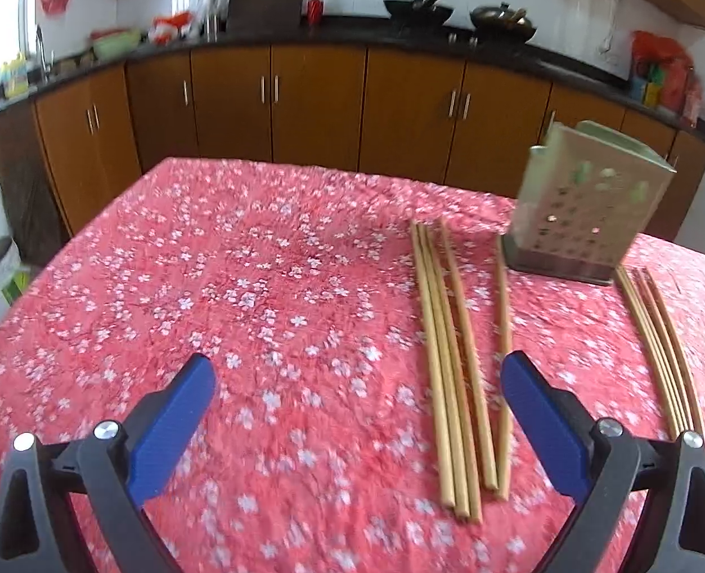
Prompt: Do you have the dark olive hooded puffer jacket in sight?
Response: no

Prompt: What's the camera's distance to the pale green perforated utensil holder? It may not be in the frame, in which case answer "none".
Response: 0.242 m

